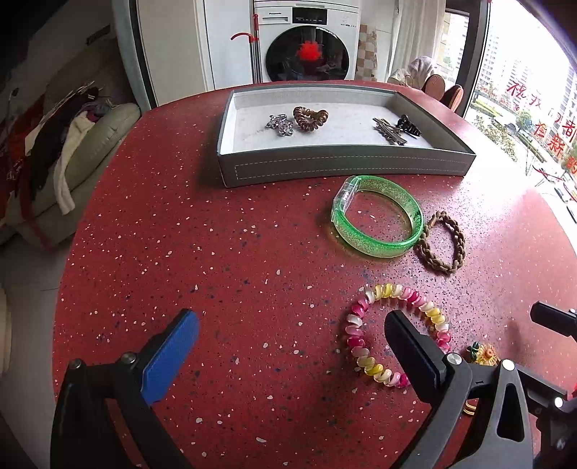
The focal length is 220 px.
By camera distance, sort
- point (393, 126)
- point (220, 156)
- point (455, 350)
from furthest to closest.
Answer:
1. point (393, 126)
2. point (220, 156)
3. point (455, 350)

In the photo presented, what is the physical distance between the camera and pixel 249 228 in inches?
6.36

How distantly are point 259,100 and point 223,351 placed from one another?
0.34 metres

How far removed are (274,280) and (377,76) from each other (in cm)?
162.5

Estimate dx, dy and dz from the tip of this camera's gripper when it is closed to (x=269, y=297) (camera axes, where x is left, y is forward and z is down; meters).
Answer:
(0.012, 0.002, -0.004)

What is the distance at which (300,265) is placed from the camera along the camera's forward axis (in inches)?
5.69

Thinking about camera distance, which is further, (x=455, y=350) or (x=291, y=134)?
(x=291, y=134)

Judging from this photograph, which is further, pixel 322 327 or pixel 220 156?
pixel 220 156

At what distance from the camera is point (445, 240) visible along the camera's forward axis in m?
0.15

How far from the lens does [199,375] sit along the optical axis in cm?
10.4

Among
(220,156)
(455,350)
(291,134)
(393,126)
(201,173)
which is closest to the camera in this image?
(455,350)

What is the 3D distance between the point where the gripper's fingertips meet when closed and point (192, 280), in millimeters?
68

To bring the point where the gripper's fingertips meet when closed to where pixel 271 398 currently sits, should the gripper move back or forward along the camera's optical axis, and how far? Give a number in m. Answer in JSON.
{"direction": "back", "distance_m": 0.032}

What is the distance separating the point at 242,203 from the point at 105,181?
22.7 centimetres

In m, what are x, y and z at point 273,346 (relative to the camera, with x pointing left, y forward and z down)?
(0.009, 0.115, 0.056)

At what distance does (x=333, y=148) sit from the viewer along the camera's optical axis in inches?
6.51

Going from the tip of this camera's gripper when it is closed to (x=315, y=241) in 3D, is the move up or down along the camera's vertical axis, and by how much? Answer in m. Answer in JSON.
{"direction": "up", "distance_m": 0.038}

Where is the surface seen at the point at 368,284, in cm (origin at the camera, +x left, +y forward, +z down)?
(-5.0, 13.6, 2.4)

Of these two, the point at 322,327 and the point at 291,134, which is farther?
the point at 291,134

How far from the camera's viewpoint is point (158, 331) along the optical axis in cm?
11.8

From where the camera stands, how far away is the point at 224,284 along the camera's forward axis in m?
0.14

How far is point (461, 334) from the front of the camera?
0.363 ft

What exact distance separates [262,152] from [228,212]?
5.4cm

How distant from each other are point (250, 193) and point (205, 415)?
0.549ft

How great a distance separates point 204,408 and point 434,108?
63.1cm

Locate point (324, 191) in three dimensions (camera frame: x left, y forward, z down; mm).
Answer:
(-29, 183, -46)

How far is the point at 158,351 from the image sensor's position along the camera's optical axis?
7.0 centimetres
